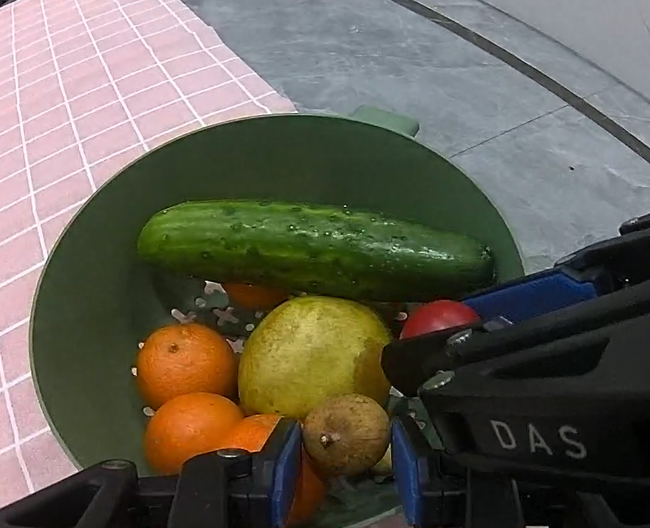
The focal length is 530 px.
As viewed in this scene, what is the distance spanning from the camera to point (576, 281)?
0.448ft

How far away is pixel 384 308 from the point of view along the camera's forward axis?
0.741ft

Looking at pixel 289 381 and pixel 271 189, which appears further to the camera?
pixel 271 189

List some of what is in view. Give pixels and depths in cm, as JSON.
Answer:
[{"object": "large yellow-green fruit", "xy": [311, 354], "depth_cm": 19.1}, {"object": "cucumber", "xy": [311, 249], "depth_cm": 20.6}, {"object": "long low white cabinet", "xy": [630, 1], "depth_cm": 101.8}, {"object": "small brown round fruit", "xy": [346, 433], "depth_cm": 14.0}, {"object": "green bowl", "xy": [83, 313], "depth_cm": 20.8}]

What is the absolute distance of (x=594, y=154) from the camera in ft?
3.204

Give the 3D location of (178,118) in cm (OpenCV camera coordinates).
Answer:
(-11.3, -11.3, 38.9)

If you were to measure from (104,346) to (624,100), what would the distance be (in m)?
1.301

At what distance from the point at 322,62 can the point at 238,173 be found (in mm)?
1038

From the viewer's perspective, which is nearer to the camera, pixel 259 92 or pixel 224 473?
pixel 224 473

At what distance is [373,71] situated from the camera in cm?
116.9

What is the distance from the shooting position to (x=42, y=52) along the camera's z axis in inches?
19.64

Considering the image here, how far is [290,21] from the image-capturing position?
1358 millimetres

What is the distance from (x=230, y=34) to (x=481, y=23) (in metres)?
0.696

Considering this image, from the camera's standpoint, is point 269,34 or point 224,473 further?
point 269,34

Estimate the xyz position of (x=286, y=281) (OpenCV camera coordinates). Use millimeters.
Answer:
(-15, 7, 215)

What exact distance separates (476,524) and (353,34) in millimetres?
1382

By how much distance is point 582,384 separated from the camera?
0.060 m

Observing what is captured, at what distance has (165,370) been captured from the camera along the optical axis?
0.700 ft
